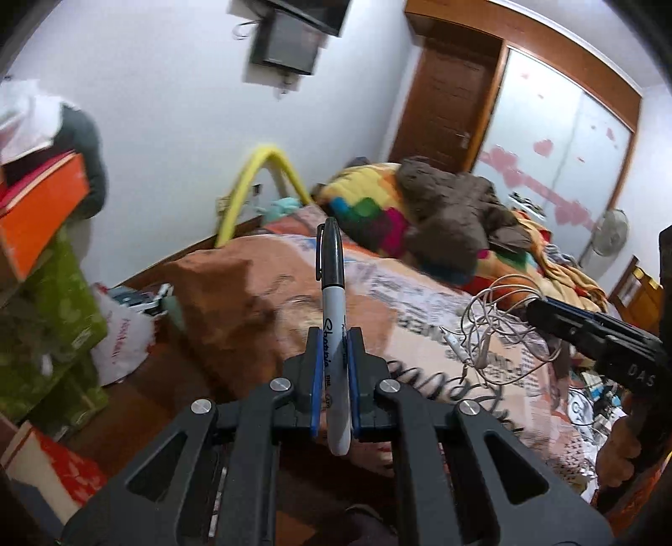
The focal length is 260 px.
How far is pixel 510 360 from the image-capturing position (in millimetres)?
454

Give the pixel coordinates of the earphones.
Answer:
[496, 319]

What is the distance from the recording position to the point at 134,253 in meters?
0.825

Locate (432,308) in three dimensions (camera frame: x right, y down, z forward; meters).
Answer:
(0.214, 0.084, 0.545)

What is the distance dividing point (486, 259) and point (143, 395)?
1.165m

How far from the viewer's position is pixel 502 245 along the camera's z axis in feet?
2.235

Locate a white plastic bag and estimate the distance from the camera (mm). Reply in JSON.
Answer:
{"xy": [126, 336], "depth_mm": 596}

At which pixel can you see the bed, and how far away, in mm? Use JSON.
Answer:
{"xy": [420, 303], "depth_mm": 554}

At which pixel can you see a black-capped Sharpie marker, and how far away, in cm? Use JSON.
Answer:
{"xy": [333, 294], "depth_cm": 12.9}

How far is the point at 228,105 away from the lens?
0.881 metres

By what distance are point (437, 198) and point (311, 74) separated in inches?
40.15

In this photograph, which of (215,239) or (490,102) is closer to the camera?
(215,239)

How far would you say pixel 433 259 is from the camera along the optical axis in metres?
0.658

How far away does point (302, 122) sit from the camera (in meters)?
1.376

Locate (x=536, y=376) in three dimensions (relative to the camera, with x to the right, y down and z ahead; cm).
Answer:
(45.9, 24.4, 42.4)

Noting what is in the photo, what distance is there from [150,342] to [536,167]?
9.278 feet

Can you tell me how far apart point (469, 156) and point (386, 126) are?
3.646ft

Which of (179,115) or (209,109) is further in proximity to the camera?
(209,109)

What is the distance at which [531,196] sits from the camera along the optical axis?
1756mm

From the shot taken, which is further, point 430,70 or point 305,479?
point 430,70

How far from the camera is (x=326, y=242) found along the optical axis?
148mm
